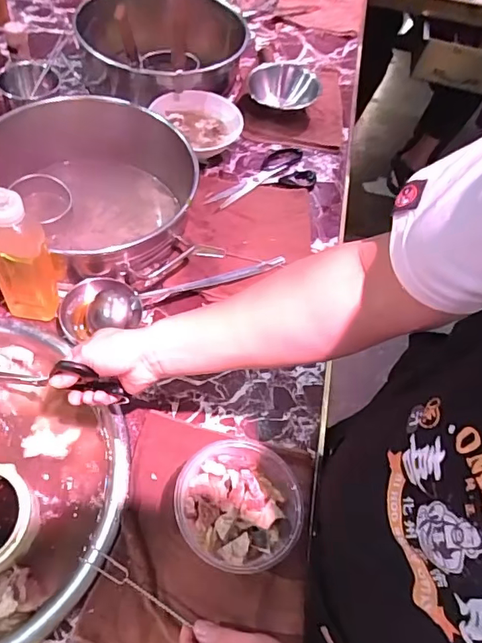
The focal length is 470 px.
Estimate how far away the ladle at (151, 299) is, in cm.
71.0
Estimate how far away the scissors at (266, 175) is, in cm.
88.7
